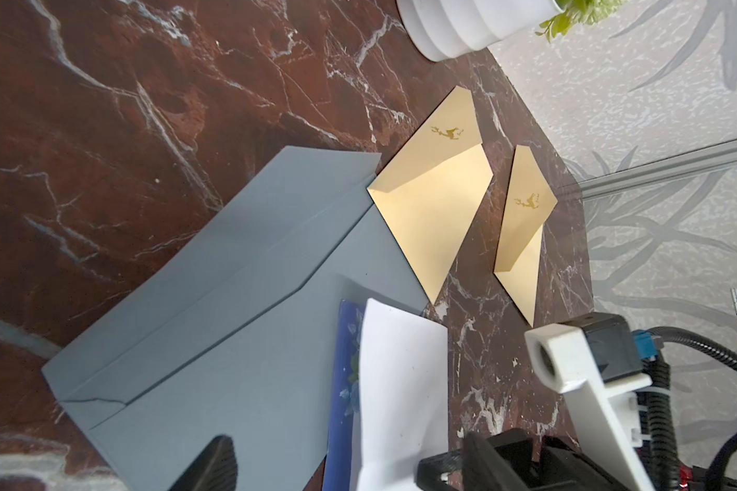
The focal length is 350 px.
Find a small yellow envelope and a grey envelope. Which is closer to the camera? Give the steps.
Small yellow envelope: pixel (530, 202), depth ≈ 44.2 cm
Grey envelope: pixel (207, 358), depth ≈ 16.3 cm
Comparison: 16.3 < 44.2
Closer to the camera: grey envelope
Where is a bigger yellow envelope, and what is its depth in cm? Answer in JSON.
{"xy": [429, 189], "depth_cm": 32.1}
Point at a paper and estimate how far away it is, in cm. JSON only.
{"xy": [405, 343], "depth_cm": 26.1}
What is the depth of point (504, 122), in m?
0.498
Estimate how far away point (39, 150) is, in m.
0.132
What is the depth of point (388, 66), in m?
0.309
